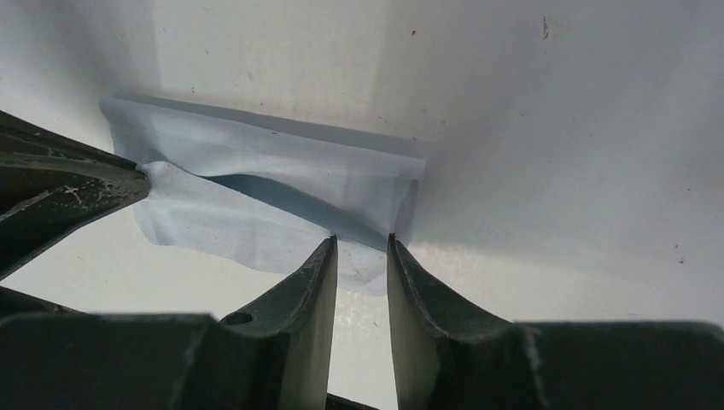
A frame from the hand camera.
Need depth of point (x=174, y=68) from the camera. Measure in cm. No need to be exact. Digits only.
14
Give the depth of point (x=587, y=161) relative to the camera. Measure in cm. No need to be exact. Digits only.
12
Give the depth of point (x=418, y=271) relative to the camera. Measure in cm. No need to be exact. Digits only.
11
